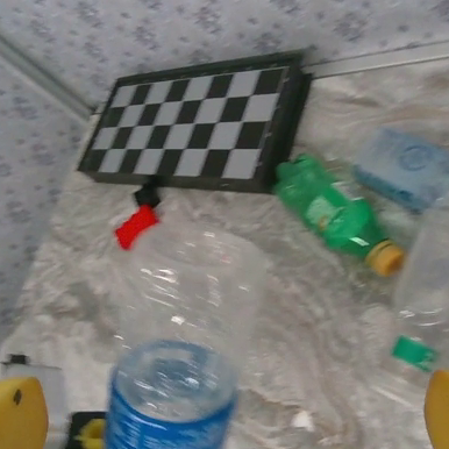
- I want a half-size crop that excludes the green bottle near (334, 212). Which half do I discard, right or left?
= right
- If you read the photo like a line of English text, does the yellow cap near (385, 258) come before or after the middle?
= after
- After turning the image a quarter turn counterclockwise, would the blue-labelled bottle near (189, 319) sit below or above the green bottle near (334, 212)?
= below
- If a depth cutoff kept only the closer of the yellow cap near (385, 258) and the blue-labelled bottle near (189, 319), would the yellow cap near (385, 258) be kept?
= no
- Turn this photo 90° to the right: does the yellow cap near (385, 258) end up above or below the blue-labelled bottle near (189, 319)?
= below
- If the two were slid sideways, each keeping its distance from the camera, until they overlapped in the picture, which of the blue-labelled bottle near (189, 319) or the yellow cap near (385, 258) would be on top?
= the blue-labelled bottle
